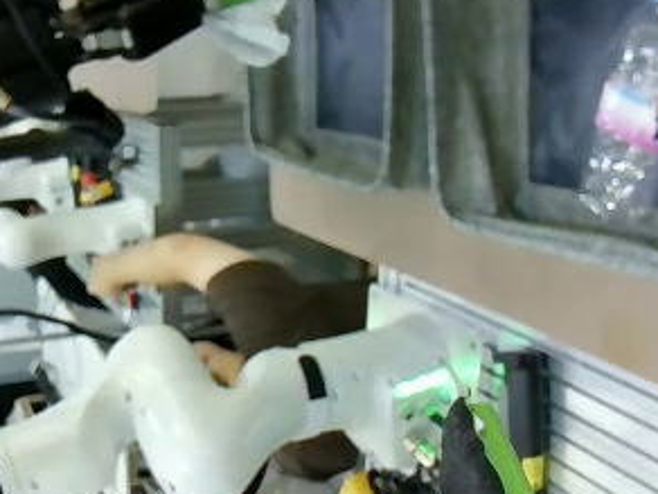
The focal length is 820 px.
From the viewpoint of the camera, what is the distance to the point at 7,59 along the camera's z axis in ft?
1.350

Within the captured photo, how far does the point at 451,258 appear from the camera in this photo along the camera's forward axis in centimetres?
78.7

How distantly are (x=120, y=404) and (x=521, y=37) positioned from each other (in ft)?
1.837

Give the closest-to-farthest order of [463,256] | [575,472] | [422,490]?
[463,256] → [575,472] → [422,490]

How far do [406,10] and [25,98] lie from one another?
38.3cm

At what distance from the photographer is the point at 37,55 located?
1.364 feet

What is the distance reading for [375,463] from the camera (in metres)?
1.063

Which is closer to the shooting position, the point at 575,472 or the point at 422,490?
the point at 575,472

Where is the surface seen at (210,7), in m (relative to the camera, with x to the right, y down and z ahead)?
(-0.065, -0.136, 0.455)

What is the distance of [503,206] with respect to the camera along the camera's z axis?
672mm

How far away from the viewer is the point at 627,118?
1.718 ft

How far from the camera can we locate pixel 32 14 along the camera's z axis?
0.415m

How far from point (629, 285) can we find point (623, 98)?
0.498 feet

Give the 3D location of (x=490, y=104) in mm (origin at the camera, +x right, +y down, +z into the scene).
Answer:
(135, -115, 670)

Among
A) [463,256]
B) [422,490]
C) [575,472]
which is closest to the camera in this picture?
[463,256]

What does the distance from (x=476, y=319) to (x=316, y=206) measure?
0.235 m

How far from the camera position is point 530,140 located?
2.180 feet

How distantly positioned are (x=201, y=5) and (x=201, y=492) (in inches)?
21.48

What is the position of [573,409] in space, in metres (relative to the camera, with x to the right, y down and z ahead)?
(0.268, 0.173, 0.860)

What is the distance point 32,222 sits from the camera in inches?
74.33

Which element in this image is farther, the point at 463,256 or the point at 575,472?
the point at 575,472

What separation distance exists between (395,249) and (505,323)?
0.563 feet
